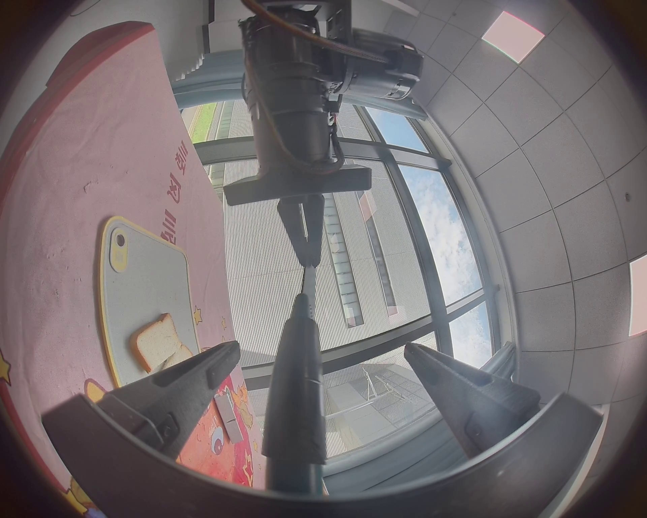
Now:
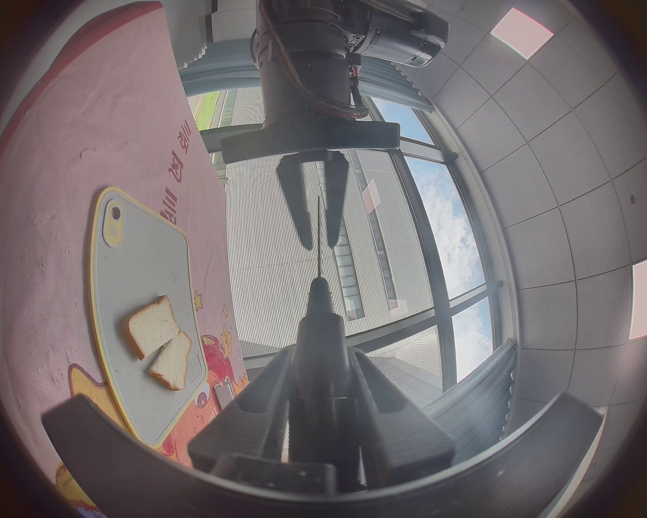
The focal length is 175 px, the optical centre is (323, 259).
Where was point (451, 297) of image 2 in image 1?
[449, 303]
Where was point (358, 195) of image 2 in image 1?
[354, 203]
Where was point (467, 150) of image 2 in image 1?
[460, 157]
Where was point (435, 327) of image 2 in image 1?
[432, 333]
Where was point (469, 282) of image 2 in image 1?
[468, 286]
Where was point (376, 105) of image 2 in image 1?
[370, 114]
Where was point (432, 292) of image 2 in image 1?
[428, 299]
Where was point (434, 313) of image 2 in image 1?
[431, 319]
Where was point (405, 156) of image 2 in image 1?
[400, 165]
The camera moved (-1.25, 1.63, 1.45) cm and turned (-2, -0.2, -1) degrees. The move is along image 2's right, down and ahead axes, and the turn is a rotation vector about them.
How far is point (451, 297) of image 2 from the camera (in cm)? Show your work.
In image 1: (449, 303)
Lens distortion: too large to triangulate
Depth ≈ 120.0 cm
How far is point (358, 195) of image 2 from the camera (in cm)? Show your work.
In image 1: (354, 203)
Lens distortion: small
Corrected for the turn = (354, 203) rotated by (2, 0.2, 1) degrees = (356, 197)
Disparity in x = 356 - 358 = -2 px, too small to triangulate
Depth ≈ 123.7 cm
